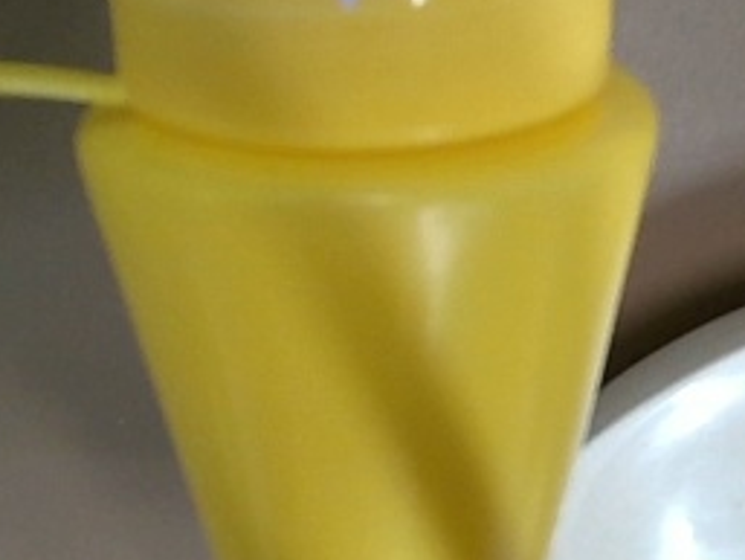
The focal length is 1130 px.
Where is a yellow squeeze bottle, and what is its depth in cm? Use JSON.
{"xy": [366, 178], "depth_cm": 8.0}
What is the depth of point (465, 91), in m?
0.081
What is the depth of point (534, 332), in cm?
8.9
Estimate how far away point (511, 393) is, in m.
0.090
